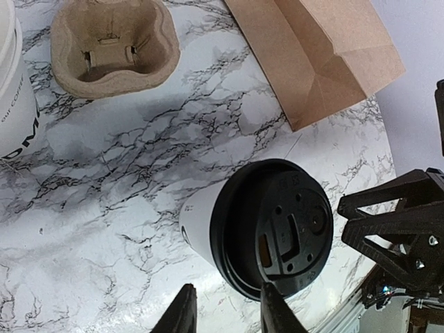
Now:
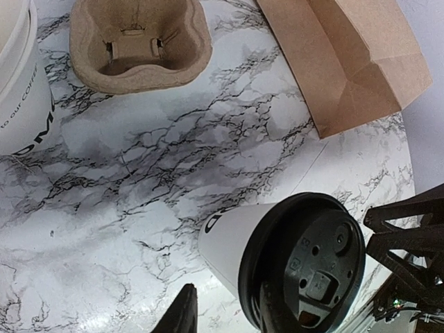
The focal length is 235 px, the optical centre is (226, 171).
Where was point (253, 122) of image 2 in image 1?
[225, 119]
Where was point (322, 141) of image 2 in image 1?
[295, 134]
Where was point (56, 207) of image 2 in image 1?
[44, 206]
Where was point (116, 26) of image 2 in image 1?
[93, 36]
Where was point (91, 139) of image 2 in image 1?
[74, 141]
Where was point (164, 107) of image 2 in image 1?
[139, 109]
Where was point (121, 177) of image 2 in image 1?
[103, 176]
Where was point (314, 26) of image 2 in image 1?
[282, 24]
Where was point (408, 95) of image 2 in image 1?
[376, 84]
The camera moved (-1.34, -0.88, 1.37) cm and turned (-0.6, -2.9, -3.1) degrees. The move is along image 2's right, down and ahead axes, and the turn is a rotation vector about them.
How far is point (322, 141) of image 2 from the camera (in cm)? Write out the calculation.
Same point in image 1: (295, 134)
Lens distortion: too large to triangulate
Estimated depth: about 28.7 cm
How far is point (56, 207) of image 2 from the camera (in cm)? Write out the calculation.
Same point in image 1: (44, 206)
Lens distortion: too large to triangulate
Estimated depth: about 15.2 cm
